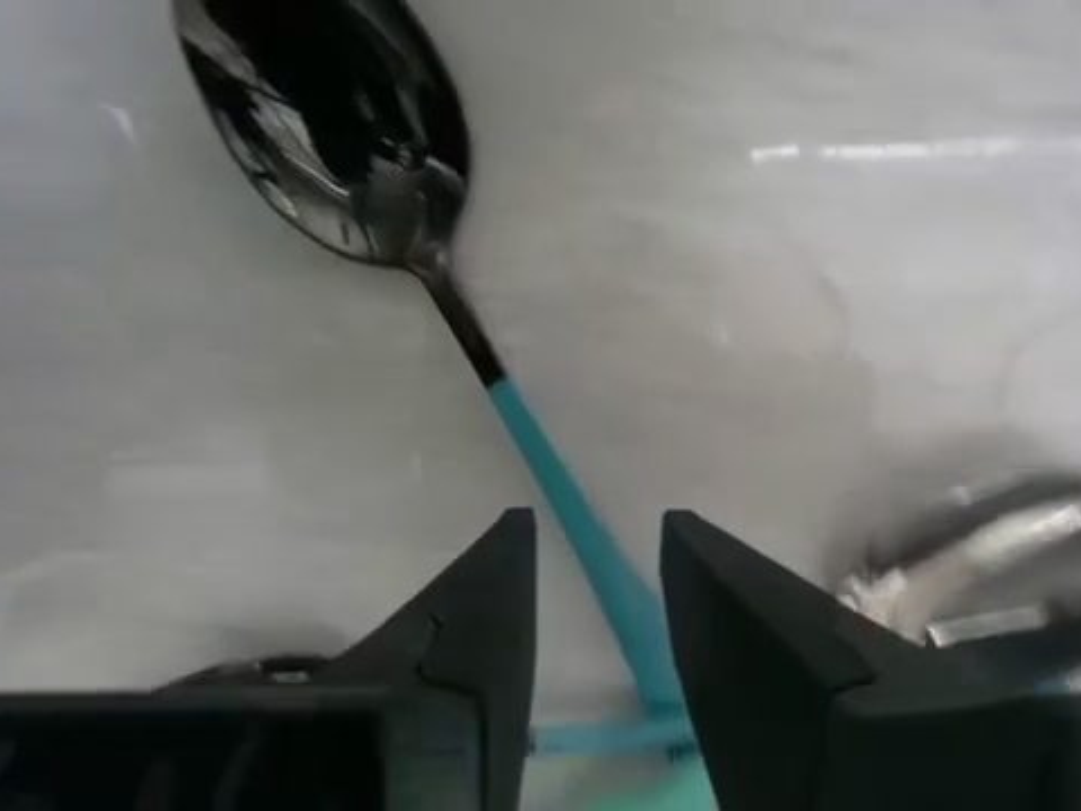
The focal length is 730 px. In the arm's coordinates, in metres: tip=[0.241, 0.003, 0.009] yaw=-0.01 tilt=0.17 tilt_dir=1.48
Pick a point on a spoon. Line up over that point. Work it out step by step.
Spoon: pixel (552, 474)
Going straight down, the gripper lands at: (588, 489)
Offset right in the image ≈ -0.007 m
Offset up in the image ≈ 0.003 m
Image right, in the arm's axes = (cos(yaw), sin(yaw)) = (cos(-0.01), sin(-0.01)) = (1.000, -0.010)
Image up, in the arm's axes = (-sin(yaw), cos(yaw)) = (0.010, 1.000)
Move = offset right × image right + offset up × image up = -0.007 × (1.000, -0.010) + 0.003 × (0.010, 1.000) = (-0.007, 0.003) m
Target = tip + move = (0.241, 0.003) + (-0.007, 0.003) = (0.234, 0.006) m
Distance to move = √((-0.007)² + 0.003²) = 0.008 m
Lined up before moving (within 0.02 m)? 0.008 < 0.02, so yes
